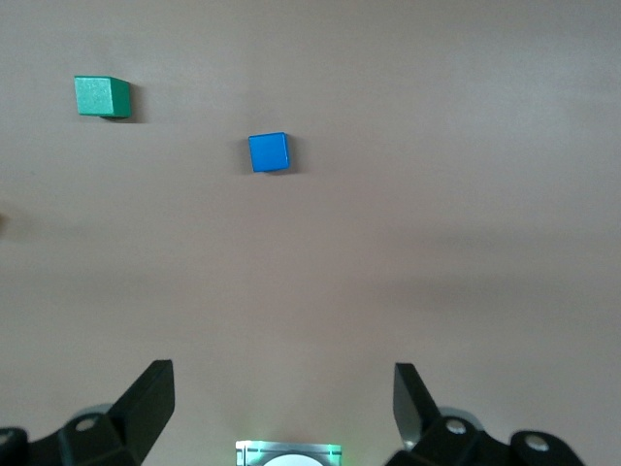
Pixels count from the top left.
the blue block seen at (268, 148) width, estimated (metres):
0.052
